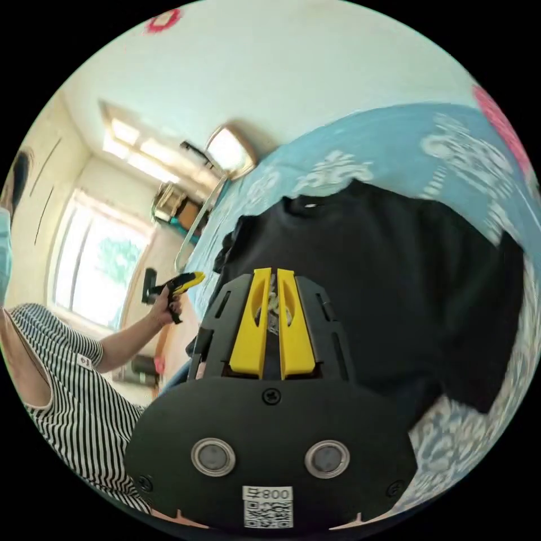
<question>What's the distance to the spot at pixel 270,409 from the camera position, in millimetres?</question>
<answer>approx. 41 millimetres</answer>
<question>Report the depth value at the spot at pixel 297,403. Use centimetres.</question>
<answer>approx. 4.3 centimetres</answer>
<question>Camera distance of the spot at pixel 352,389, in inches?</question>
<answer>approx. 1.8 inches</answer>
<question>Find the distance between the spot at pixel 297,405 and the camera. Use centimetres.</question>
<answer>approx. 4.2 centimetres</answer>
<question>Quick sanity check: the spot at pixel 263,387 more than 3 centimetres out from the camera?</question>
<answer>yes</answer>
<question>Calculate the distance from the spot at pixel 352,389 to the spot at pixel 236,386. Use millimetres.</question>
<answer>approx. 43 millimetres</answer>
